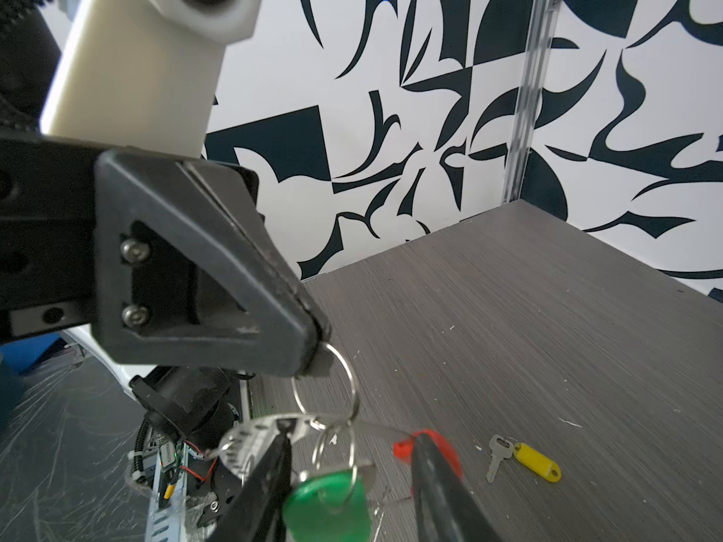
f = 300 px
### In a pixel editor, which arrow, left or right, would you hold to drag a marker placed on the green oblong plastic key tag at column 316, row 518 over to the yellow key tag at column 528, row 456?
right

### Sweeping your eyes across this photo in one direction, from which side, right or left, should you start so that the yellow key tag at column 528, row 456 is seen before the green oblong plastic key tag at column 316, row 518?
right

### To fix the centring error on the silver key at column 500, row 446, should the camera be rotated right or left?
right

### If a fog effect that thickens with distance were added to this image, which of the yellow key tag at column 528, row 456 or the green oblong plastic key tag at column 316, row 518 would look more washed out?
the yellow key tag

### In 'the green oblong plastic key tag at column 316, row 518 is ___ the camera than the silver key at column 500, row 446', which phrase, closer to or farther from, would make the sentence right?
closer to

